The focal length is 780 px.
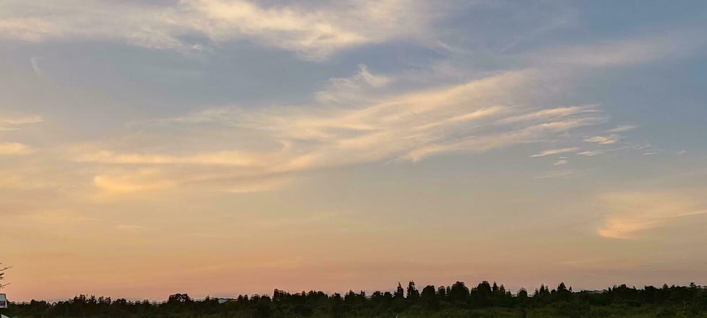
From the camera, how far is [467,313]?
6035 centimetres

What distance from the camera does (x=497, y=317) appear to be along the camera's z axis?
54748 mm

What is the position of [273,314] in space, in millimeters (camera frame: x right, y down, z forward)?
(-7209, 14024, 71923)

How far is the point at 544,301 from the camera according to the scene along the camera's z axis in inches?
2902

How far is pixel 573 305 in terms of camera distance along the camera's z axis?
6474cm

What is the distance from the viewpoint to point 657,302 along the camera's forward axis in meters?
68.4

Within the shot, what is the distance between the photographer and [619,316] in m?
48.5

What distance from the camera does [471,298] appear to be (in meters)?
76.4

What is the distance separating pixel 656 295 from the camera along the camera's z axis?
71790mm

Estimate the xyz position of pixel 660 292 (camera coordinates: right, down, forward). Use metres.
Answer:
(29.34, 12.68, 74.51)

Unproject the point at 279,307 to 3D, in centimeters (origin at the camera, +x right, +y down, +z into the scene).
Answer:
(-735, 1478, 7955)

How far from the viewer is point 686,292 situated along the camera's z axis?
76928 mm
